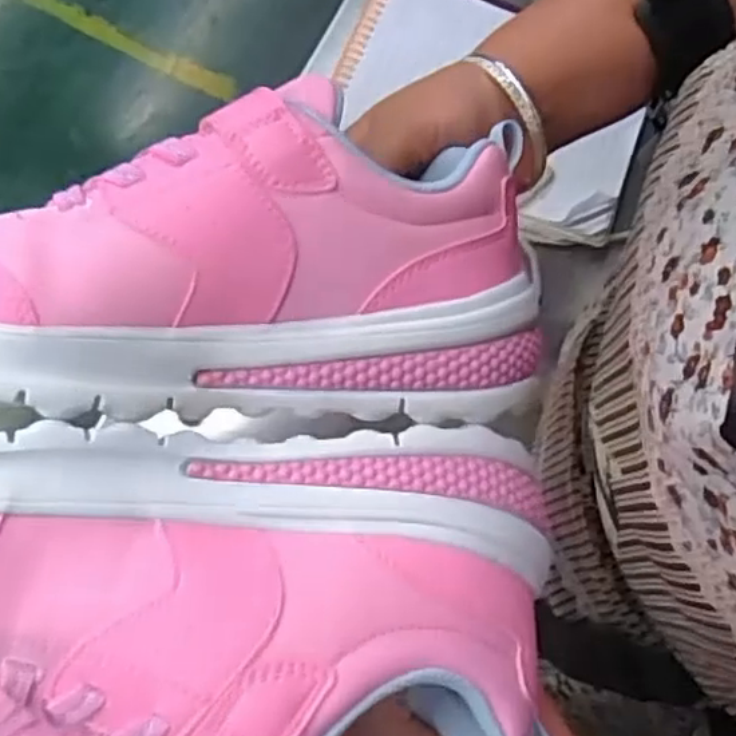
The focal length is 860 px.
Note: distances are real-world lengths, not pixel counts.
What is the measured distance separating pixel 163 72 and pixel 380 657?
49.7 cm

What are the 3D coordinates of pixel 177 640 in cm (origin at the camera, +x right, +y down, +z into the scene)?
(-5.0, 7.1, 24.2)

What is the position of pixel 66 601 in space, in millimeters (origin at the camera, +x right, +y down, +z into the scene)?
(-78, 60, 240)

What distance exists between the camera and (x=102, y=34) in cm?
61.8

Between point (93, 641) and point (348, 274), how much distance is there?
4.92 inches

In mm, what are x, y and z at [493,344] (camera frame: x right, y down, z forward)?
(43, -9, 287)

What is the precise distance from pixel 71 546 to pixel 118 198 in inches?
3.96

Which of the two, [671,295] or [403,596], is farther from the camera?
[403,596]

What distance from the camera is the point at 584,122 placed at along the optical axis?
35.9 cm

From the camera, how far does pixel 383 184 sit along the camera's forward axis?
0.897ft

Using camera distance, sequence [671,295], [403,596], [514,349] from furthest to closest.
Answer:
[514,349] → [403,596] → [671,295]

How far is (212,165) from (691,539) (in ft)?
0.57

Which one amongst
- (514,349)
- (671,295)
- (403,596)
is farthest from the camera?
(514,349)

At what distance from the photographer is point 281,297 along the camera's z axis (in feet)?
0.89

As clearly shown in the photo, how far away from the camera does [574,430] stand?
0.42m

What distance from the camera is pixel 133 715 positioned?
0.24 m

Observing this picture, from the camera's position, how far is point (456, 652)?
260 millimetres

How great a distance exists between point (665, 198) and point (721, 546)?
97mm

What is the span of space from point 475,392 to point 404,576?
6.4 centimetres

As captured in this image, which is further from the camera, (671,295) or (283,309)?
(283,309)

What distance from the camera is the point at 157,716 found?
24.0 cm

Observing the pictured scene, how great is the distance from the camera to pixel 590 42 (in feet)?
1.10
